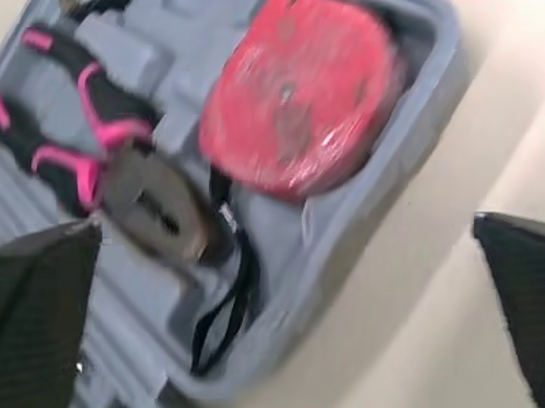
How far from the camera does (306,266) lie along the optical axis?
13.6cm

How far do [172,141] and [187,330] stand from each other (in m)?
0.06

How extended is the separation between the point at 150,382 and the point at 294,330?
46 mm

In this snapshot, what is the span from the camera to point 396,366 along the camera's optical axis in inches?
5.12

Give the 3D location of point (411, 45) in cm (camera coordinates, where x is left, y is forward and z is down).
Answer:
(-3.6, 14.1, -4.2)

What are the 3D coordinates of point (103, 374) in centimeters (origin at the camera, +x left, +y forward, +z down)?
(5.2, 16.3, 5.2)

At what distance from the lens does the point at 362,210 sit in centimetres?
13.5

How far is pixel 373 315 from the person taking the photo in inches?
5.33

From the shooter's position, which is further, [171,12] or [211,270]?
[171,12]

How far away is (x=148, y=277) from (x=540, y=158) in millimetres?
112

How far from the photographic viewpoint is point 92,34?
0.21 meters

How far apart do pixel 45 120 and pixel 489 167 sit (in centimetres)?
18.0

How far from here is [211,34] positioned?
0.18 meters

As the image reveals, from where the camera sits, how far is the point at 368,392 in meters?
0.13

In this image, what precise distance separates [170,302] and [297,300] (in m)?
0.04

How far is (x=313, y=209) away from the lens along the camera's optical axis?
0.459ft

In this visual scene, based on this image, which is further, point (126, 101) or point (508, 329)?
point (126, 101)

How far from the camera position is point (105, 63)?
0.660 feet

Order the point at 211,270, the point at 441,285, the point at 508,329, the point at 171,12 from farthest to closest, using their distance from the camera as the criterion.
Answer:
the point at 171,12, the point at 211,270, the point at 441,285, the point at 508,329

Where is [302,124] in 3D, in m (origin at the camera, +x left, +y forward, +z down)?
(-0.008, 0.140, -0.021)

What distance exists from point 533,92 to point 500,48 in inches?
0.57

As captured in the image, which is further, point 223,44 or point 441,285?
point 223,44

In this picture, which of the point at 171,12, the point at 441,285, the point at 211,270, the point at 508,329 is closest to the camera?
the point at 508,329
